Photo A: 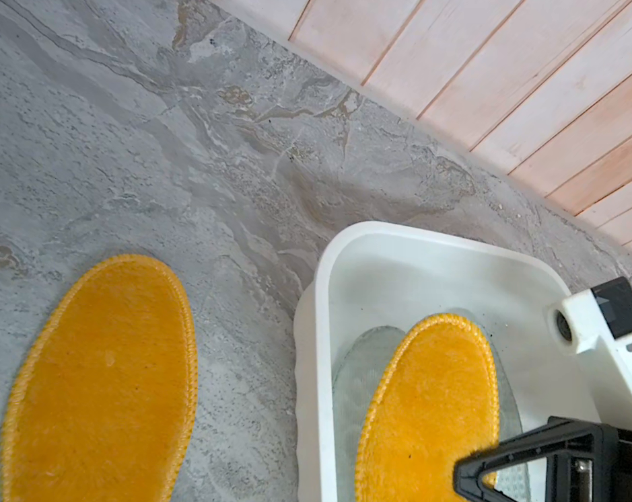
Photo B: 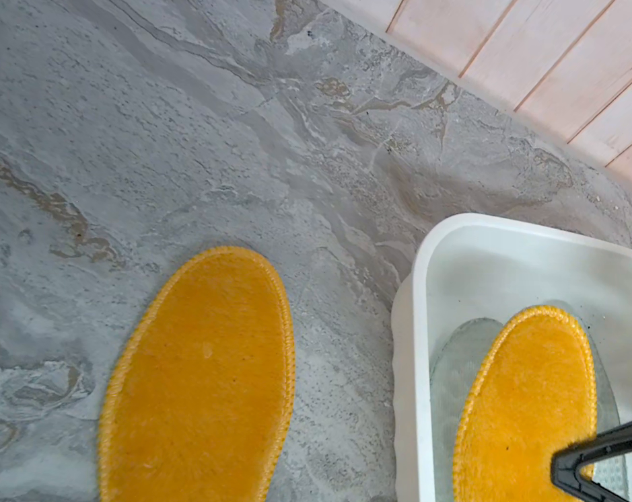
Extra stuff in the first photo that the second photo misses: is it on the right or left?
Right
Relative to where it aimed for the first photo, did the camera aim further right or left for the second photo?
Left
